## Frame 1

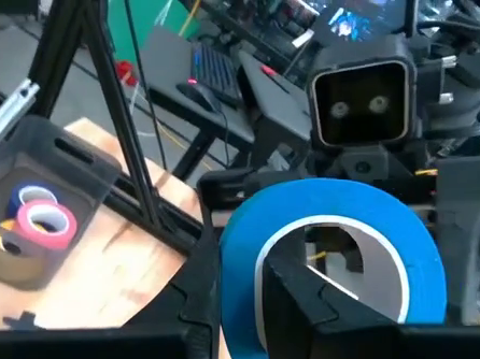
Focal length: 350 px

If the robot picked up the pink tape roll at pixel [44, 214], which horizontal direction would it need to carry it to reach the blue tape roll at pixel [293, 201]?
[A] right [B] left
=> A
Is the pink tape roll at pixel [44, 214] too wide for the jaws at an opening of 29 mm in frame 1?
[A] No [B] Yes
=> B
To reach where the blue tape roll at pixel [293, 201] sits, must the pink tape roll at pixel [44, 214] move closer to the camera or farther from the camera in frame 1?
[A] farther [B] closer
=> B
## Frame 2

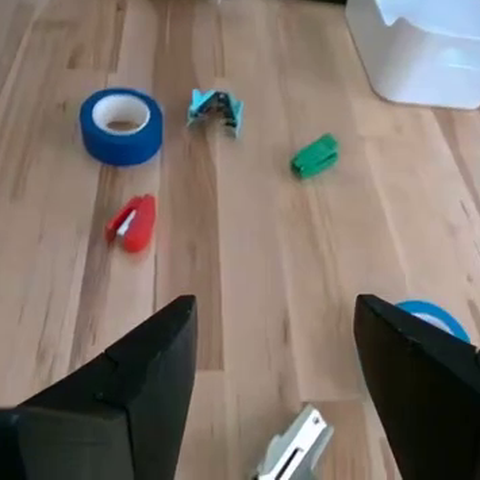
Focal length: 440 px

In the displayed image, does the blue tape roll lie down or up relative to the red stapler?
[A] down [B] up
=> B
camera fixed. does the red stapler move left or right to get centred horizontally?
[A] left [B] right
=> B
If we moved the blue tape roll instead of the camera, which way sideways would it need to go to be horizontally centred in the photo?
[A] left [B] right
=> B
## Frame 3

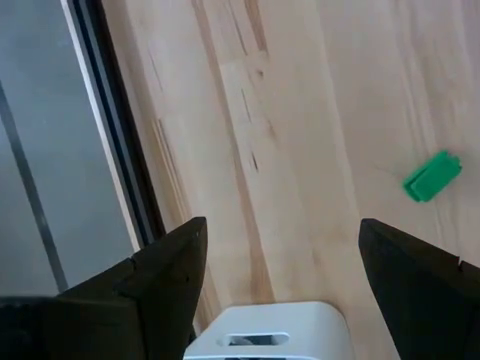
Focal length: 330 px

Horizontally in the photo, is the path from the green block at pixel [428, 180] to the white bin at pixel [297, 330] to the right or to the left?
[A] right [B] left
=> B
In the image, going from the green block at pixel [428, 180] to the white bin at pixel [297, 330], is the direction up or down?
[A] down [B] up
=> A
